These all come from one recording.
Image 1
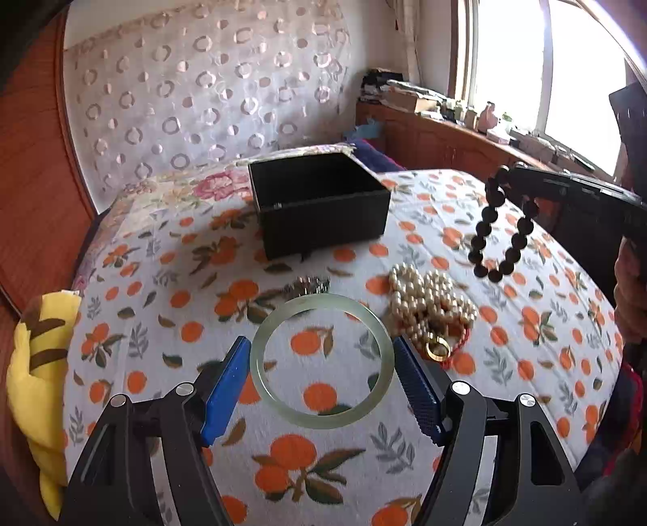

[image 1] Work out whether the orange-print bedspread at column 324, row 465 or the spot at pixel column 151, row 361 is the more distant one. the spot at pixel column 151, row 361
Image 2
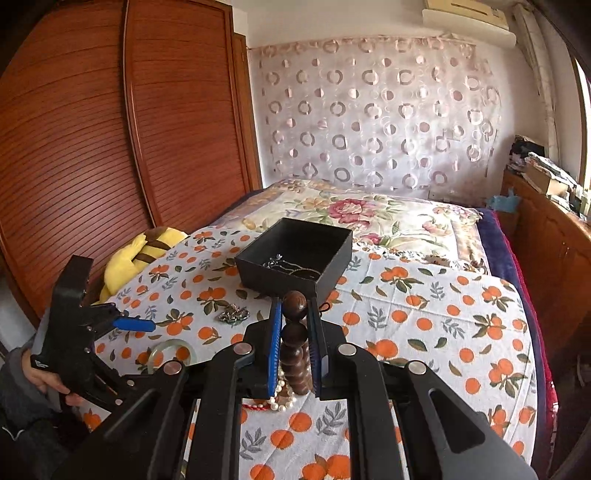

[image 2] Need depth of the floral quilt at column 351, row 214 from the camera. 44.2 in
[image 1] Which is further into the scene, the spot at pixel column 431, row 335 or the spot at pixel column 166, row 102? the spot at pixel column 166, row 102
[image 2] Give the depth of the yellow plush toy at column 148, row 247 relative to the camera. 23.7 in
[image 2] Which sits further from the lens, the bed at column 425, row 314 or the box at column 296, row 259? the box
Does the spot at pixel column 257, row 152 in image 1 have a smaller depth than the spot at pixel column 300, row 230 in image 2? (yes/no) no
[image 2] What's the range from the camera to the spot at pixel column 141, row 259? 22.8 in
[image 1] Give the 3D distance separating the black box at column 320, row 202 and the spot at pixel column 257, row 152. 78.9 in
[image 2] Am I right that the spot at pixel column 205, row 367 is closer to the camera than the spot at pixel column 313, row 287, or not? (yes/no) yes
